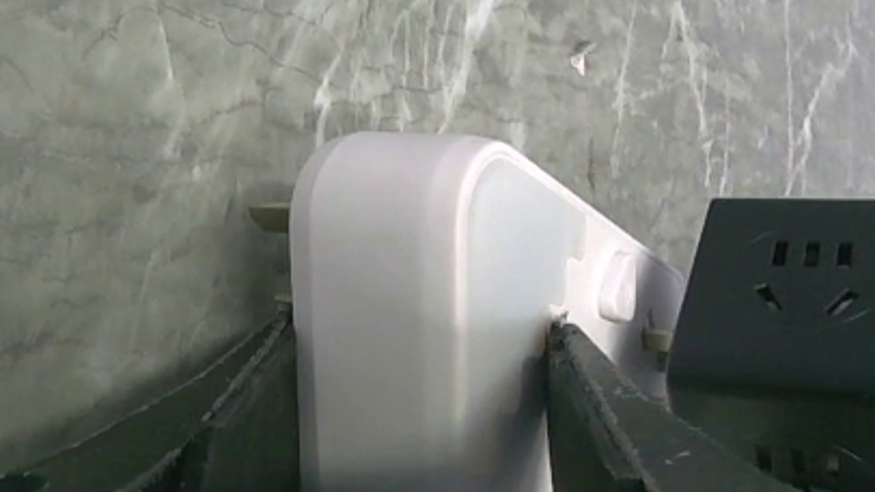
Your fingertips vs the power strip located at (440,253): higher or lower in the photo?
lower
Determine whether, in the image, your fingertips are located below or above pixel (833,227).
below
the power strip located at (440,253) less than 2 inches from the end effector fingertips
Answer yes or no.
yes
